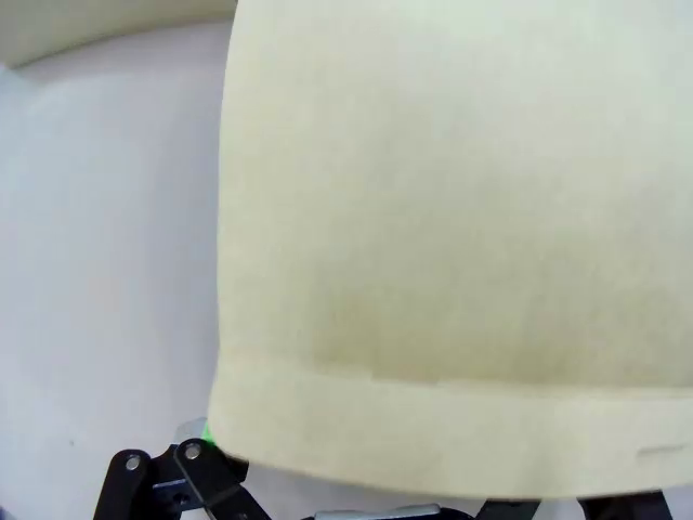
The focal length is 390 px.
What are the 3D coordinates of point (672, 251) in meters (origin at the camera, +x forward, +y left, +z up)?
(0.075, -0.083, 0.004)

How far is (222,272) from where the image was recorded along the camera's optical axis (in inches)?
3.68

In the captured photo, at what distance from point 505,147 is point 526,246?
2.4 cm

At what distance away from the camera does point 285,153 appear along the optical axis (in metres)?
0.090

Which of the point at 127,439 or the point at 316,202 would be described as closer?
the point at 316,202

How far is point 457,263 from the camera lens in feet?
0.276

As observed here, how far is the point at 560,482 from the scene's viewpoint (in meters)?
0.070

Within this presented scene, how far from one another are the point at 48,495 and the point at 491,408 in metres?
0.238

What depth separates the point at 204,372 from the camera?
0.160 meters

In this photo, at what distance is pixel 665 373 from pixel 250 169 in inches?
4.55

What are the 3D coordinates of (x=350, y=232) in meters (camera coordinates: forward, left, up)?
(0.088, -0.001, 0.008)

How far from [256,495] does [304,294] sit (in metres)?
0.109

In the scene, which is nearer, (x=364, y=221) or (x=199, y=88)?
(x=364, y=221)

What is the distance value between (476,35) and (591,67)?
0.107ft

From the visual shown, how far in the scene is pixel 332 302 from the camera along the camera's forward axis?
0.089 m

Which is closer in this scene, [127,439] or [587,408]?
[587,408]

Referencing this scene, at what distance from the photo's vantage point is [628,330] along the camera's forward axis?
0.077 meters

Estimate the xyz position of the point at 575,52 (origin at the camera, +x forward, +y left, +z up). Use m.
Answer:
(0.082, -0.062, 0.057)

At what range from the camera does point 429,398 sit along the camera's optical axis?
82 mm

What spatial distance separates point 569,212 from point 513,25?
5.2 centimetres

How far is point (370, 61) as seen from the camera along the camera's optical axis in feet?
0.292
